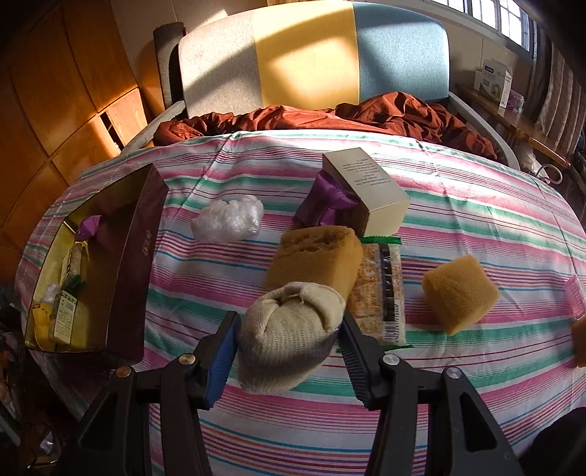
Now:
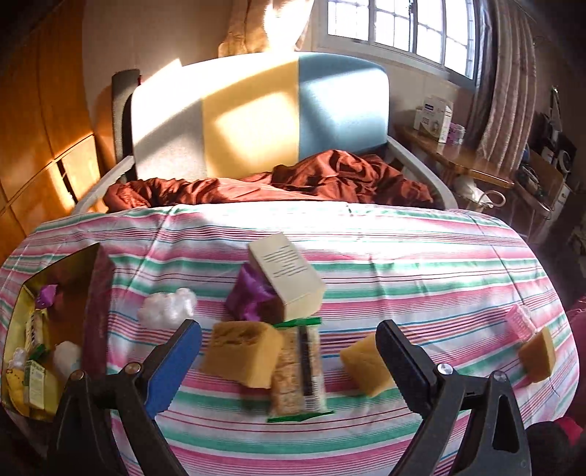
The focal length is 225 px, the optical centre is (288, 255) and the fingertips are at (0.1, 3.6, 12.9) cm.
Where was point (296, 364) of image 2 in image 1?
[377, 283]
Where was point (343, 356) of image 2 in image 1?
[427, 280]
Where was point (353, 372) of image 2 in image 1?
[436, 301]
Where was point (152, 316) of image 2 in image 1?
[208, 224]
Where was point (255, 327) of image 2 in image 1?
[334, 232]
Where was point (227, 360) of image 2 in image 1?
[300, 270]
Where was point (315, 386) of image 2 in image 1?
[397, 310]
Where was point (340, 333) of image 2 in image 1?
[419, 259]
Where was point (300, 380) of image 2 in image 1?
[381, 302]
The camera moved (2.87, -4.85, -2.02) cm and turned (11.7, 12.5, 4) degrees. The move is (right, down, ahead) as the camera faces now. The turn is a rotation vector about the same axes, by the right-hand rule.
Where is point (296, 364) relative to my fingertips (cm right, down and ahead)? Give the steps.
Match in image 1: (377, 283)
Lens distortion: too large to triangulate
Depth: about 19.5 cm
Right of the camera: about 0.8 cm
Down from the camera: about 10.3 cm
Offset = (right, down, depth) - fingertips = (0.8, 10.3, 19.5) - (0.1, 3.6, 12.9) = (0.7, 6.7, 6.6) cm
Would the fingertips close on that exact spot? no
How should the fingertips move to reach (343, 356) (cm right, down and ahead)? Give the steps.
Match in image 1: (427, 280)
Lens distortion: too large to triangulate
Depth: about 19.7 cm
Right of the camera: about 5.3 cm
Down from the camera: about 9.7 cm
Offset = (right, down, depth) - fingertips = (5.3, 9.7, 19.7) - (0.1, 3.6, 12.9) = (5.2, 6.1, 6.8) cm
Would the fingertips close on that exact spot? no
